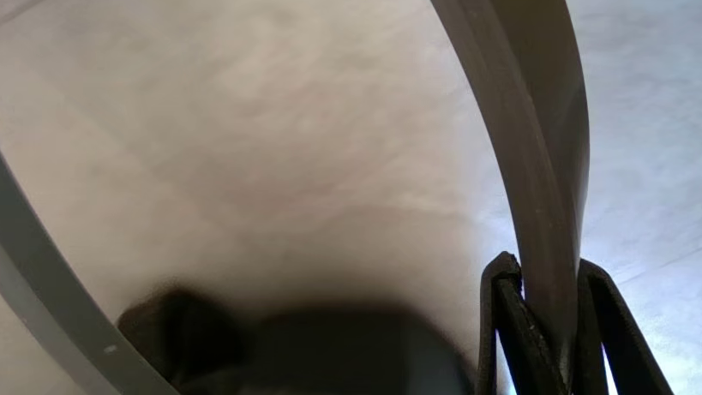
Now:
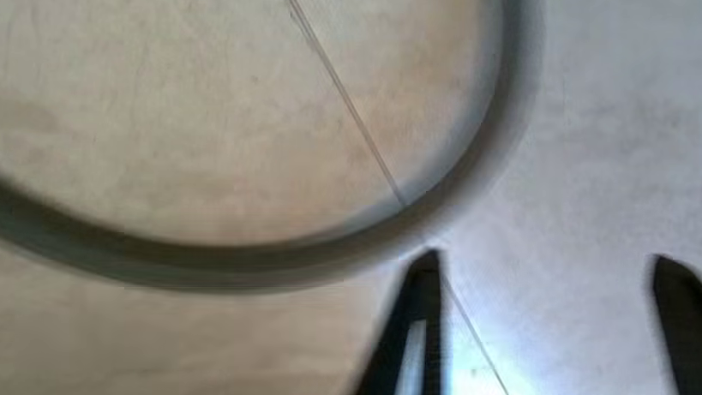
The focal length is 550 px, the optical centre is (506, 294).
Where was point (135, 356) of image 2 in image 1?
[316, 177]
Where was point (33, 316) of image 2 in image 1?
[272, 139]
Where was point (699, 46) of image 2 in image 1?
out of view
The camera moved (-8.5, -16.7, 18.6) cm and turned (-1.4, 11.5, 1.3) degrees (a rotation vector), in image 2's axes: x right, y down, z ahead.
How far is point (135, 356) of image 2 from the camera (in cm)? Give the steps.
Match in image 1: (316, 177)
Lens distortion: small
Corrected for the turn = (316, 177) rotated by (1.4, -11.5, -1.3) degrees = (176, 157)
Shift in y = 157 - 356 = -199 px
Pixels from centre = 157 - 294 = -137 px
Depth = (focal length · move down - pixels from centre · move ahead) / shift = (550 · (-16.7) - (-137) · 18.6) / (-199) = (-9185 - (-2548.2)) / (-199) = -6636.8 / (-199) = 33.4 cm
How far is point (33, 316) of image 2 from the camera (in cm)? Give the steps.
Match in image 1: (272, 139)
Lens distortion: small
Corrected for the turn = (272, 139) rotated by (1.4, -11.5, -1.3) degrees = (120, 112)
Shift in y = 112 - 316 = -204 px
Pixels from centre = 112 - 294 = -182 px
Depth = (focal length · move down - pixels from centre · move ahead) / shift = (550 · (-16.7) - (-182) · 18.6) / (-204) = (-9185 - (-3385.2)) / (-204) = -5799.8 / (-204) = 28.4 cm
